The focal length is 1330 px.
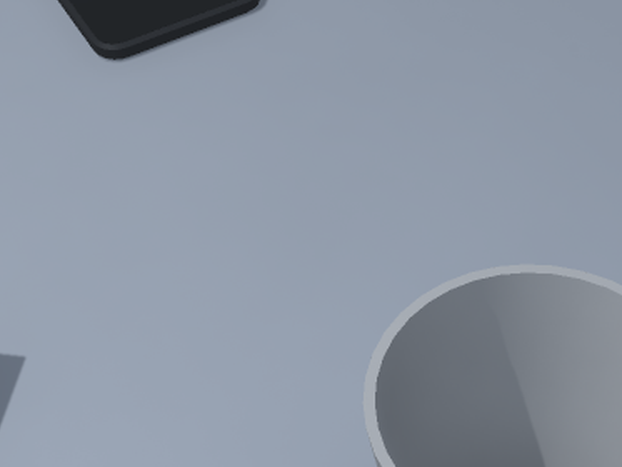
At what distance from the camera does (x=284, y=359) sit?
459 mm

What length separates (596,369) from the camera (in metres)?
0.376

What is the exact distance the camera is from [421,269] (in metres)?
0.483

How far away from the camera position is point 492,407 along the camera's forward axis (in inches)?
15.59

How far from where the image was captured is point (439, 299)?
1.178ft

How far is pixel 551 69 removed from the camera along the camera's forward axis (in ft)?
1.815

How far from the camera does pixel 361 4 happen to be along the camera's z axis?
58.5 cm
